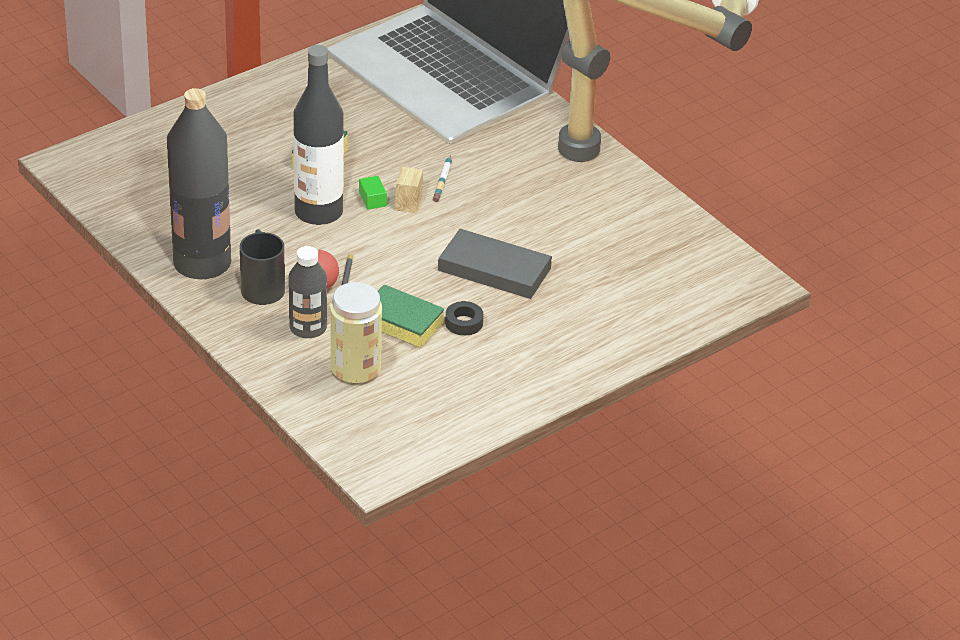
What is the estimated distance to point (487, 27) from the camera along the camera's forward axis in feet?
14.225

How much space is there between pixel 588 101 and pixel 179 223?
698 mm

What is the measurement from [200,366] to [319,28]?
1178 mm

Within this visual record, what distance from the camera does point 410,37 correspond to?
4357mm

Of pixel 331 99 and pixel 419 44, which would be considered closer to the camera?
pixel 331 99

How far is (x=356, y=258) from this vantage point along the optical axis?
3927 mm

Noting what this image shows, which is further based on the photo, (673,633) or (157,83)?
(157,83)

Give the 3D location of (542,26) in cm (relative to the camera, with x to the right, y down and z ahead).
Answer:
(10.3, -48.6, 425.1)

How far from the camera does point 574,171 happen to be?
13.492 ft

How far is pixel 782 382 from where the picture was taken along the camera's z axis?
5.008 m

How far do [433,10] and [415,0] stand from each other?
156.5cm

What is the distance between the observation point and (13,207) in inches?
209.97

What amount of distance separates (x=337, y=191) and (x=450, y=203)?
0.190m

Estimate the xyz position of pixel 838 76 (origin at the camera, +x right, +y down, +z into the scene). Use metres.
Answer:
(0.809, -0.550, 5.799)

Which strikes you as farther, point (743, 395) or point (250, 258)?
point (743, 395)

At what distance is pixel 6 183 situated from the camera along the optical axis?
5393mm

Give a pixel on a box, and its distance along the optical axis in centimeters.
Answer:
(495, 263), 388.9 centimeters

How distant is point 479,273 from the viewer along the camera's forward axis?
3879 millimetres

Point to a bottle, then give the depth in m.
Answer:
(318,146), 3.886 m
